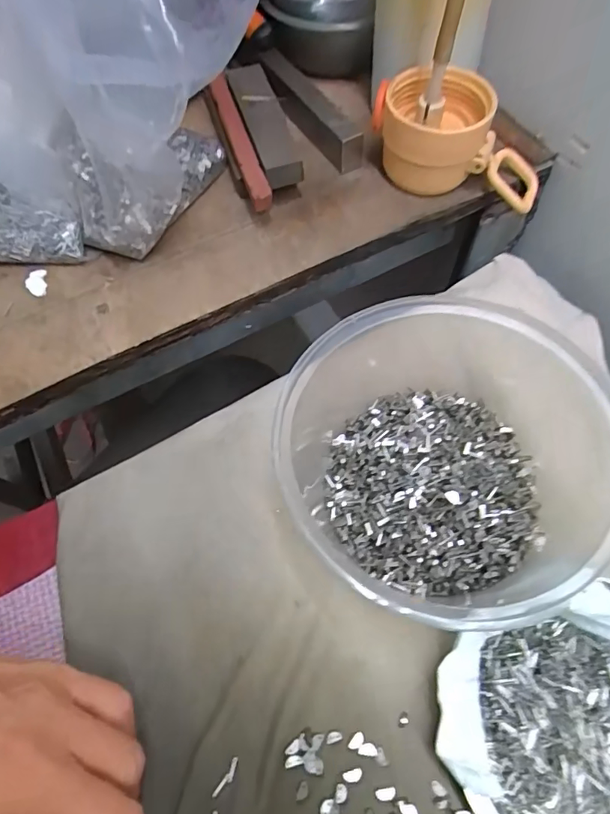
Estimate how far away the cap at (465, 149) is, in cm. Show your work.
Edges: (383, 167), (532, 168)
Physical span: about 9.3 cm
Span in pixels = sqrt((532 - 383)^2 + (168 - 167)^2) = 149 px
Focal length: about 510 px
Depth = focal length * physical span / span in pixels = 510 * 9.3 / 149 = 31.8 cm
